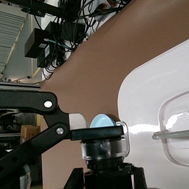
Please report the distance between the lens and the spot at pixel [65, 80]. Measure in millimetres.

1006

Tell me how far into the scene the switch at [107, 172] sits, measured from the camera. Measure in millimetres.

138

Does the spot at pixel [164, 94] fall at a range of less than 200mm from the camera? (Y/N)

N

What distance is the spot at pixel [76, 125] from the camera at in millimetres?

170

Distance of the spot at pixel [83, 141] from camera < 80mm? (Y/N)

N

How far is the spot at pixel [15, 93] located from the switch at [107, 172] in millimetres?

96

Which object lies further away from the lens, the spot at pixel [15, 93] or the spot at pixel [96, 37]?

spot at pixel [96, 37]

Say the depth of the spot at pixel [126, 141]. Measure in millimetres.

355

